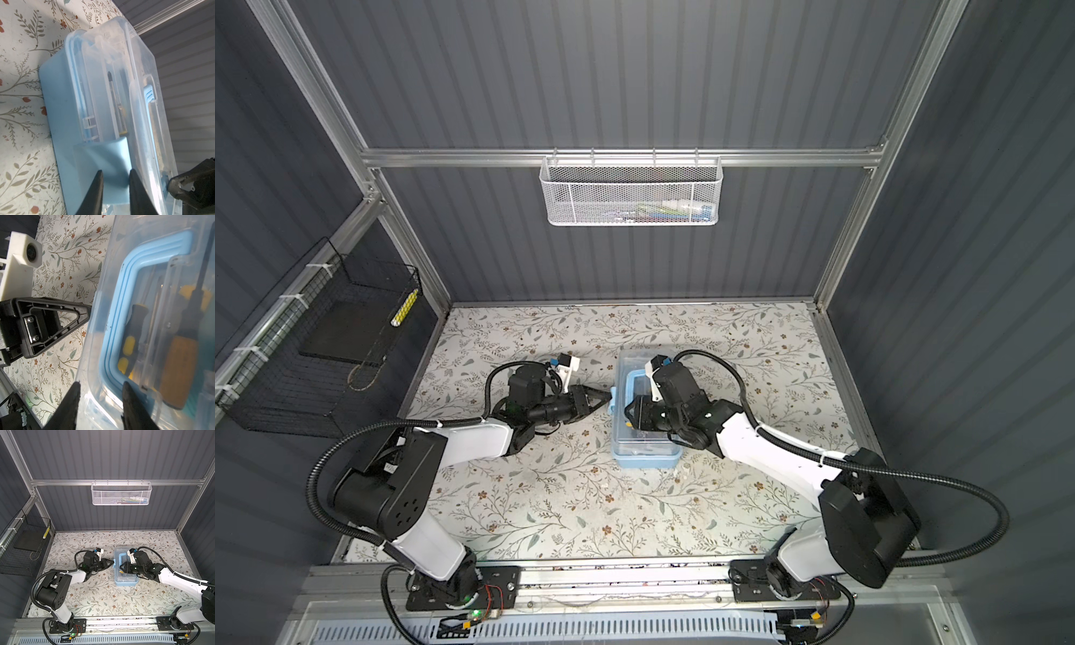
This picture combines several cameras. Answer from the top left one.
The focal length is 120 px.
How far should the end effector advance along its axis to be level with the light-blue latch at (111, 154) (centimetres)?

1.1 centimetres forward.

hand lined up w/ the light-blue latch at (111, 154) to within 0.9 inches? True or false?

true

